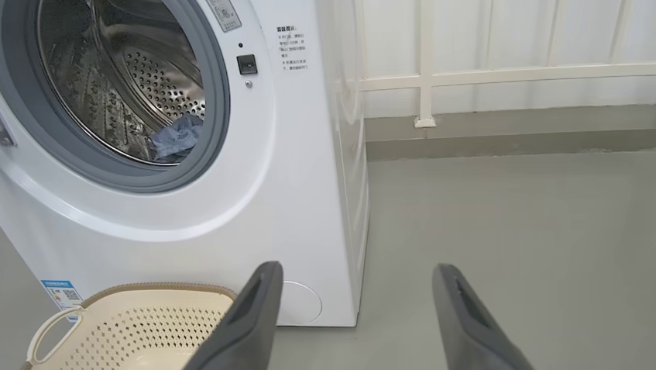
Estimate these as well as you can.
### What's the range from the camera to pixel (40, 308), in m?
0.798

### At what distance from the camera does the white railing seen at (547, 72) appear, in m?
1.161

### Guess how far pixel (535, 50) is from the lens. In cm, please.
116.5

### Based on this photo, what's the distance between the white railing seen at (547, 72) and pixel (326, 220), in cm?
101.0

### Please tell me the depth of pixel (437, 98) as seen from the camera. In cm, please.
131.6

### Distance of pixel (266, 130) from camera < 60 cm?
Yep.

